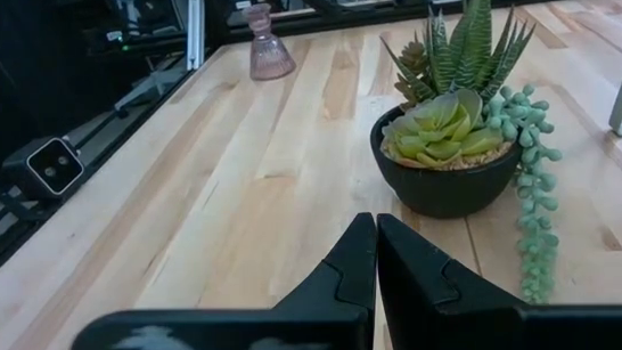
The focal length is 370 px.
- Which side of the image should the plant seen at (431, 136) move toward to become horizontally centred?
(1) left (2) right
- 1
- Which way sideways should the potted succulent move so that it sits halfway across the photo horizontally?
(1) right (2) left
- 2
